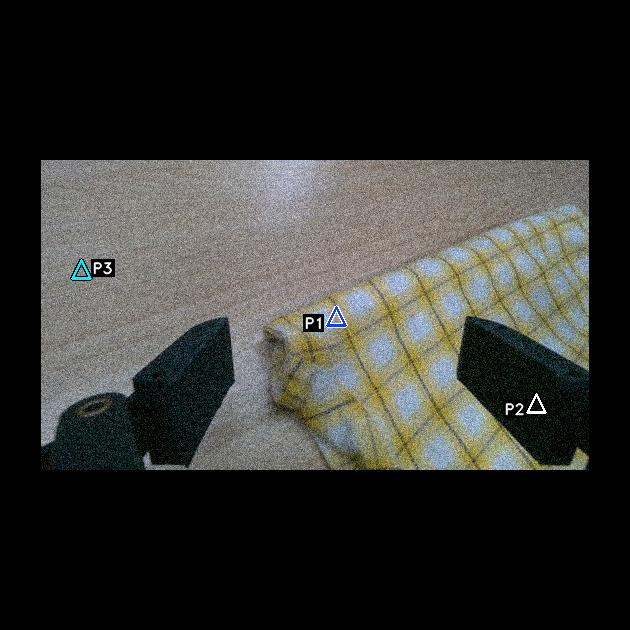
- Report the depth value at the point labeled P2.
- 6.8 centimeters
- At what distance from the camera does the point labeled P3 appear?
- 14.6 centimeters
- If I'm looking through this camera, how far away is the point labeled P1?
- 14.9 centimeters
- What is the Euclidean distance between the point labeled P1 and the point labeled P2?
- 9.4 centimeters
